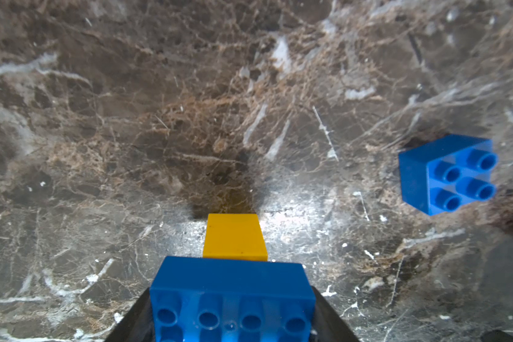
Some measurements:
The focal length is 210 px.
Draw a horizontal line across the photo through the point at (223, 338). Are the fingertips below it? No.
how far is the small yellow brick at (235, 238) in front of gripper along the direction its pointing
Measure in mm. About 23 millimeters.
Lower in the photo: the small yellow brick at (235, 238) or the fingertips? The fingertips.
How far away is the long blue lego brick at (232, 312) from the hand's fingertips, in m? About 0.015 meters.
